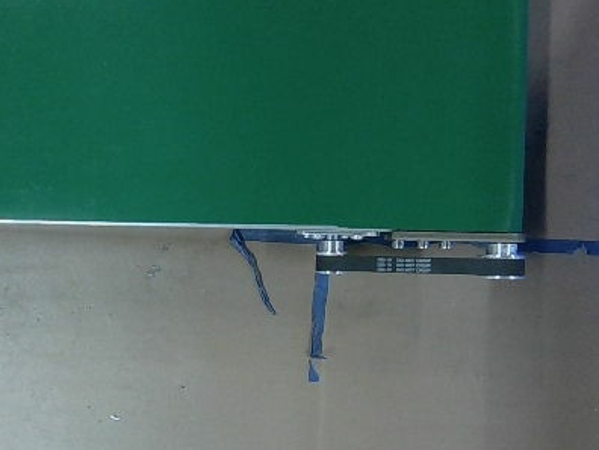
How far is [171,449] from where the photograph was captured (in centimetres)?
48.2

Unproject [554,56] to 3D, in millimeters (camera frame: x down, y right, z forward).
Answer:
(-114, 174, 508)

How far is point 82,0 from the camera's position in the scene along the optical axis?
0.421 meters

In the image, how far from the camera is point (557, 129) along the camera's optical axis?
1.661ft

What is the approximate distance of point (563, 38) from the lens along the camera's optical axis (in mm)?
509

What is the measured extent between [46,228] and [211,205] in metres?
0.140

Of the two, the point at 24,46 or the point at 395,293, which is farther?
the point at 395,293

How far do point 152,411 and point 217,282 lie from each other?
0.102 metres

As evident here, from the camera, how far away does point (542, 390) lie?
1.634 feet

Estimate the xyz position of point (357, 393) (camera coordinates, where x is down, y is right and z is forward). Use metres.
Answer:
(0.118, 0.041, 0.491)

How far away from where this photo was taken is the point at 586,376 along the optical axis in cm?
50.0

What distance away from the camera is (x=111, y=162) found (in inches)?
16.46

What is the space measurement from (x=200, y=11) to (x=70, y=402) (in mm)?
277

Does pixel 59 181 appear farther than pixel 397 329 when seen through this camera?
No

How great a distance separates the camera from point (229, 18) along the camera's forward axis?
42.5 cm

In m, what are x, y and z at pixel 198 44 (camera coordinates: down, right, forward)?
(-0.107, -0.060, 0.424)

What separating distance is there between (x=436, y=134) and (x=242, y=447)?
24.8 cm

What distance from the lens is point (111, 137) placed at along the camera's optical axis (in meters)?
0.419

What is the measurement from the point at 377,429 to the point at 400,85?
23.3cm

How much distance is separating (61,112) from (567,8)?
34.8cm

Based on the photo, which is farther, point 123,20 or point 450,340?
point 450,340
